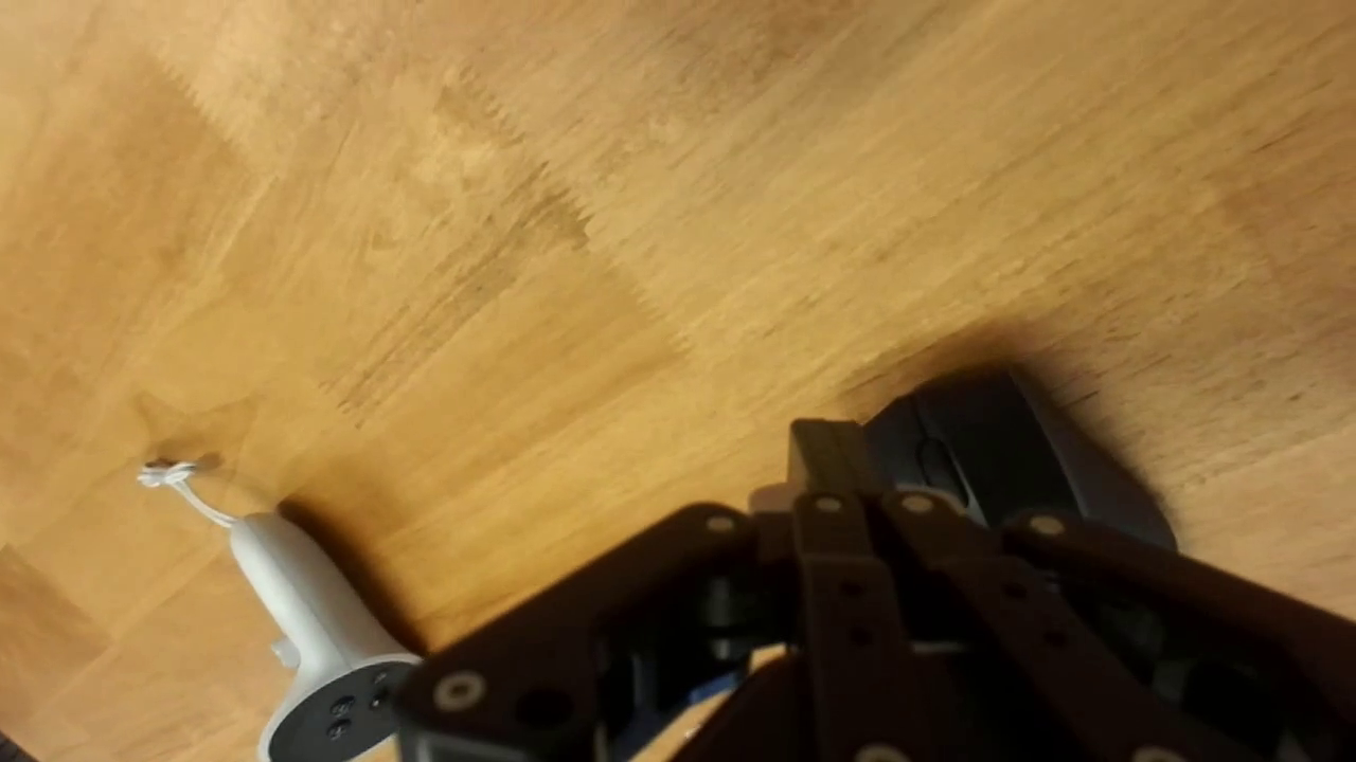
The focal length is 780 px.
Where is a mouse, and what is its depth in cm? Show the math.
Location: (1002, 450)
Edges: (895, 402), (1165, 517)
Size in pixels = sqrt((1165 - 895)^2 + (517 - 402)^2) = 293 px
Actual size ≈ 8.0 cm
Distance from the camera = focal length * actual size / size in pixels = 780 * 8.0 / 293 = 21.3 cm
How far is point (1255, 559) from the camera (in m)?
0.212
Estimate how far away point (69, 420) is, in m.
0.349
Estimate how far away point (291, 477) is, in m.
0.321
